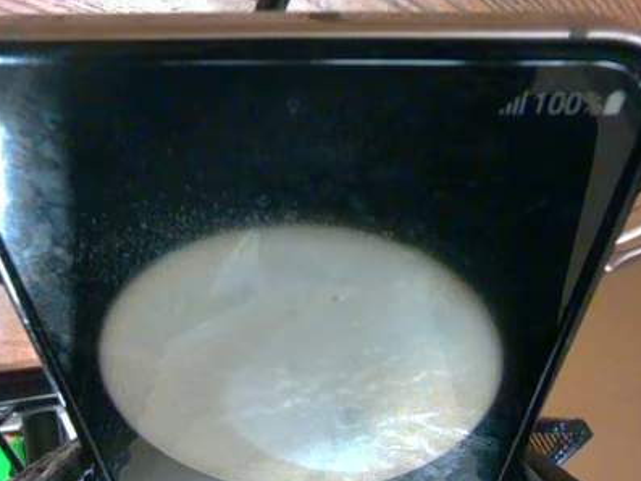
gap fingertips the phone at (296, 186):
5.9 cm
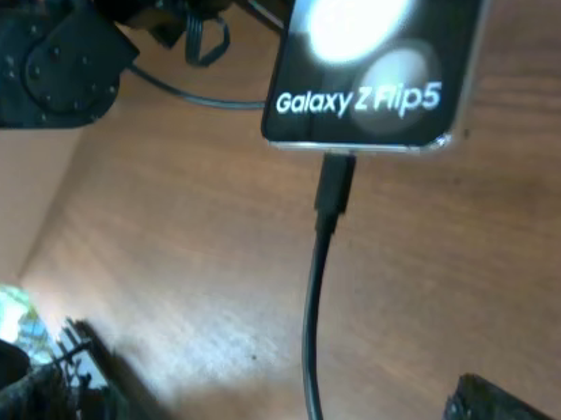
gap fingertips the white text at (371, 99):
8.4 cm
